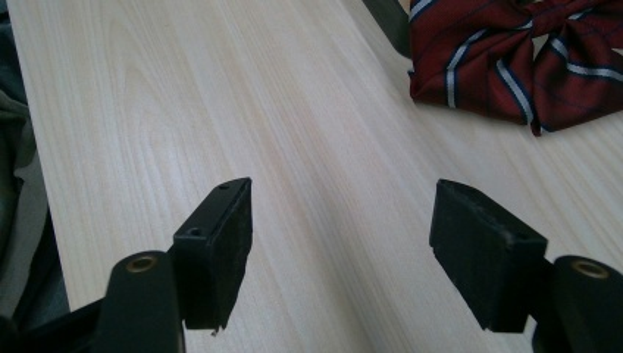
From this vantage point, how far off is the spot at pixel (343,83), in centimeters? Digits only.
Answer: 19.9
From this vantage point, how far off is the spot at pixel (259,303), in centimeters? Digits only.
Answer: 16.4
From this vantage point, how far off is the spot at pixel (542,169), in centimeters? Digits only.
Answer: 17.6
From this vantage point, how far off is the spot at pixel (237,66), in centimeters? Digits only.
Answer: 20.6
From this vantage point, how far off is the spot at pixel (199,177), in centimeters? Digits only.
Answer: 18.7
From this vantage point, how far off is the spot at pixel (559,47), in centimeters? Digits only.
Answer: 16.4
